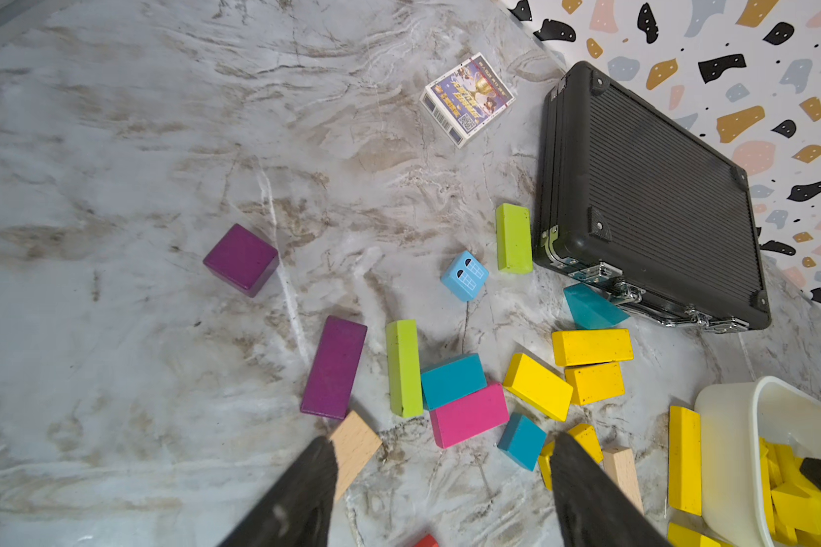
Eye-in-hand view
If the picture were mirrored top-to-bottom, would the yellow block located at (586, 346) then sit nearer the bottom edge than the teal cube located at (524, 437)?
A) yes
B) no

A

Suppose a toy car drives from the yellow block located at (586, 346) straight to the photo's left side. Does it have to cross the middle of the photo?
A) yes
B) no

A

